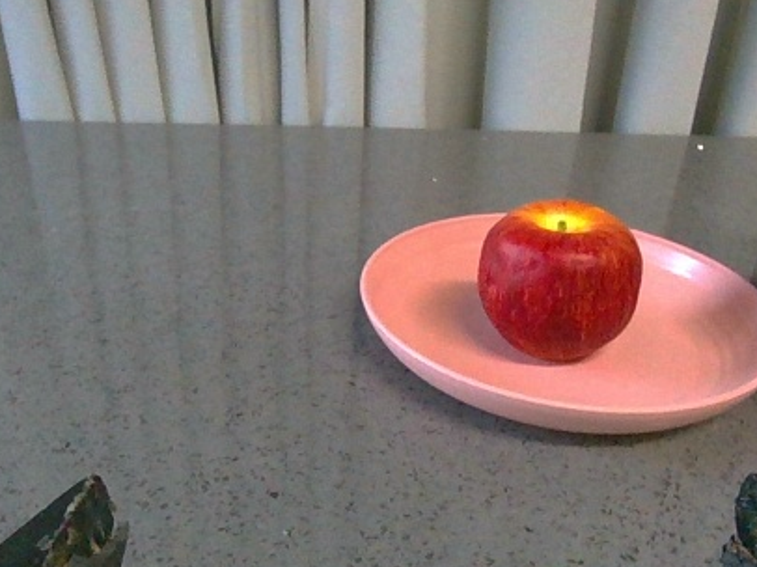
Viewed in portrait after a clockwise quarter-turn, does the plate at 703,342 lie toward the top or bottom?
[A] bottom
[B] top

[A]

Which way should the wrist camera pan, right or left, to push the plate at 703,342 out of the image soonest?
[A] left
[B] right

[A]

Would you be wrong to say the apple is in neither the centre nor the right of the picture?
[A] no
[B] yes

[B]

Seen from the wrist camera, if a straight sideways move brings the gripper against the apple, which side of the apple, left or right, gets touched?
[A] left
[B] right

[A]

